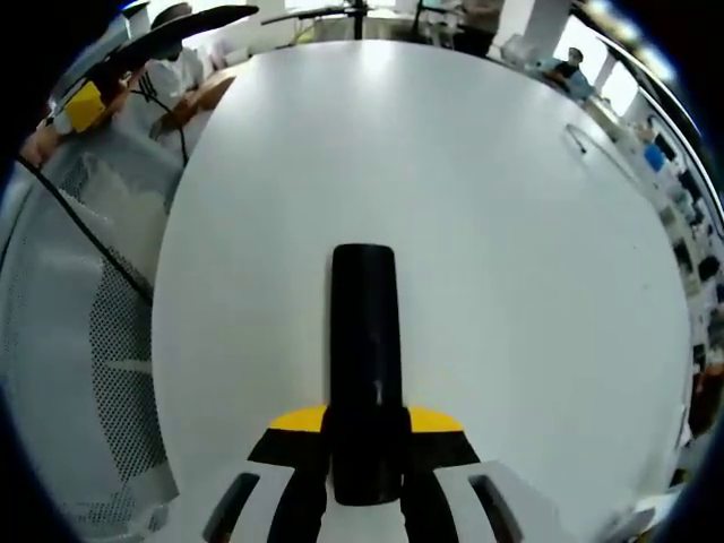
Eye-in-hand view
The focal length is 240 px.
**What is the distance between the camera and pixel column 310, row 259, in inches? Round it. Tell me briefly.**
Its depth is about 6 inches.

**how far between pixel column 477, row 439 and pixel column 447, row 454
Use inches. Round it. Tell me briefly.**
About 3 inches apart.

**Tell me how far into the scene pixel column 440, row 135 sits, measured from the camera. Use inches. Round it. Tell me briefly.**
The depth is 8 inches.

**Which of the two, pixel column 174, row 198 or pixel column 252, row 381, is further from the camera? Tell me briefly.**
That would be pixel column 174, row 198.

